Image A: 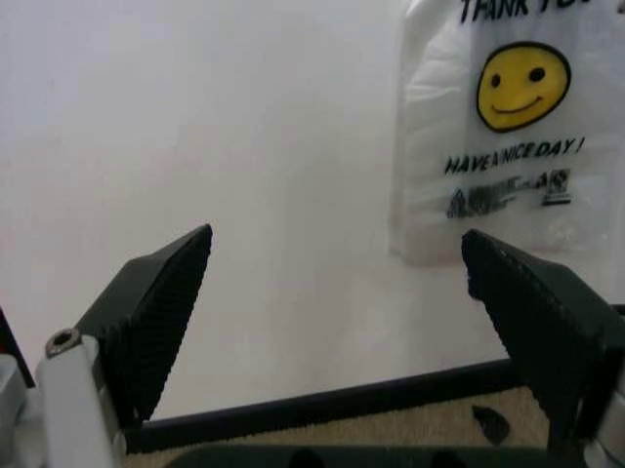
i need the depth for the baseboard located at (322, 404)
The baseboard located at (322, 404) sits about 575 millimetres away.

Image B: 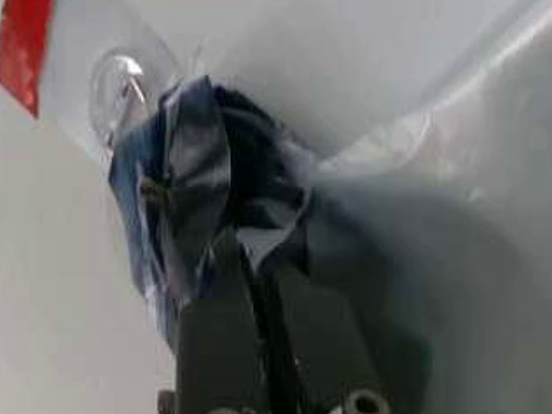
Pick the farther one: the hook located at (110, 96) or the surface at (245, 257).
That would be the hook located at (110, 96).

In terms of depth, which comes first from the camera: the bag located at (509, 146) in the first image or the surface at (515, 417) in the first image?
It's the bag located at (509, 146) in the first image.

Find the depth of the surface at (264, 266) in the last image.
It's 132 millimetres away.

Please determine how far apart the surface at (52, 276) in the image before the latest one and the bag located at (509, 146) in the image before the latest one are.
Straight line: 699 millimetres.

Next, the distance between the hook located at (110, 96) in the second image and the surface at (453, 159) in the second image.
My estimate is 107 millimetres.

